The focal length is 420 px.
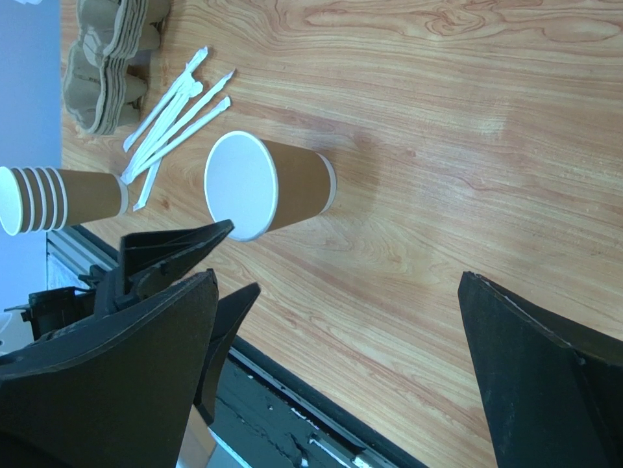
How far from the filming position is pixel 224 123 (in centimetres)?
48.3

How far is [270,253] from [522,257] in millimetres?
259

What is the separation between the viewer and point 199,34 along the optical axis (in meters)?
0.492

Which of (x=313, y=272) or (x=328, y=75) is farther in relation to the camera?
(x=313, y=272)

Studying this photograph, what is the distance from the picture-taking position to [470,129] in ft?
0.997

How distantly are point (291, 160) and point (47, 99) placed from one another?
68.5cm

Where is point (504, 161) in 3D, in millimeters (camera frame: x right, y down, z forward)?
(139, -52, 291)

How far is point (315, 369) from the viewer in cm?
44.2

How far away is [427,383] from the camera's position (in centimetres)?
35.5

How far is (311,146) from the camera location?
406mm

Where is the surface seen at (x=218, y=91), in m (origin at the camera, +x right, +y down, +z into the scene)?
(-0.104, -0.160, 0.476)

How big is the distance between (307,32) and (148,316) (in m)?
0.357

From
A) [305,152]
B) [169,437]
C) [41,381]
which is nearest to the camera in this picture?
[41,381]

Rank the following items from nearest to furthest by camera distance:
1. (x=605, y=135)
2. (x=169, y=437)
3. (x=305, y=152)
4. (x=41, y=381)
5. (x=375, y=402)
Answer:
1. (x=41, y=381)
2. (x=169, y=437)
3. (x=605, y=135)
4. (x=305, y=152)
5. (x=375, y=402)

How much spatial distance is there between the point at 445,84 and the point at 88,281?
0.706 metres

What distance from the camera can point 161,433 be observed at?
107mm

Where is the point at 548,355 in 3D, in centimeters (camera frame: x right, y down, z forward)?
(4.8, 2.5, 8.2)

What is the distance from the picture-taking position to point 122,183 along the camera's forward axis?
2.137 feet

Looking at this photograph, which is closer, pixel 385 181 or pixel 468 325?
pixel 468 325

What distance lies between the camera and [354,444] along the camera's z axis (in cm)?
42.4

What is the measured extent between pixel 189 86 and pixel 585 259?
44.6 cm

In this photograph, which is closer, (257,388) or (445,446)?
(445,446)

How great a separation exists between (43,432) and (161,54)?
56.8 centimetres
